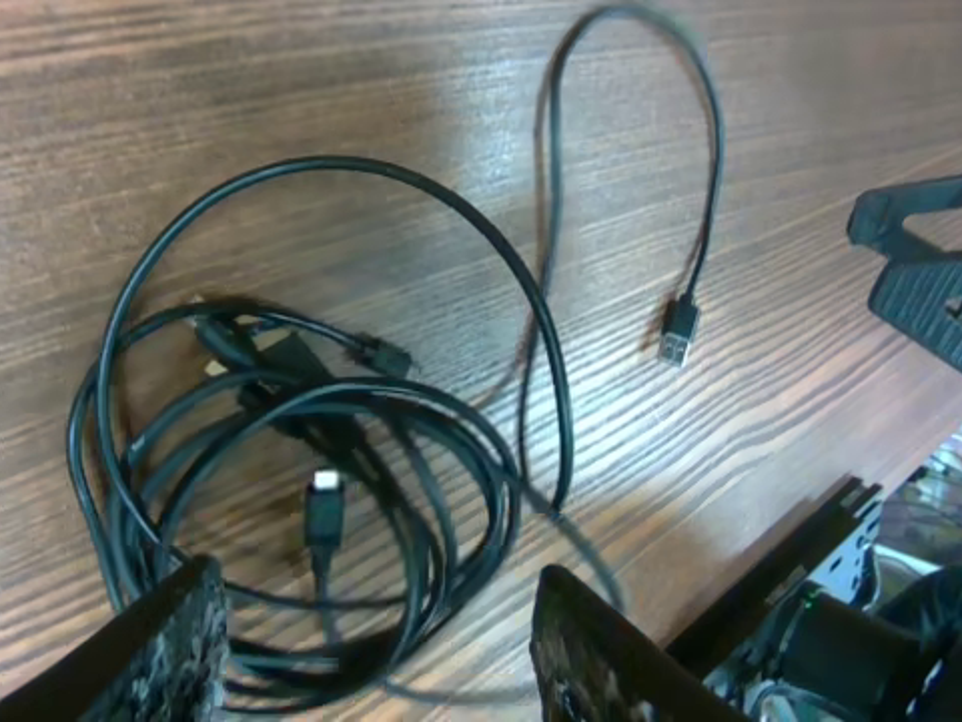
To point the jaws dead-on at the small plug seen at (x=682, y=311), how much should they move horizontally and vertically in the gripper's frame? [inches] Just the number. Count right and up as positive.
[5.5, -1.6]

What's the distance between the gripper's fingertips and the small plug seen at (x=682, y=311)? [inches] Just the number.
10.3

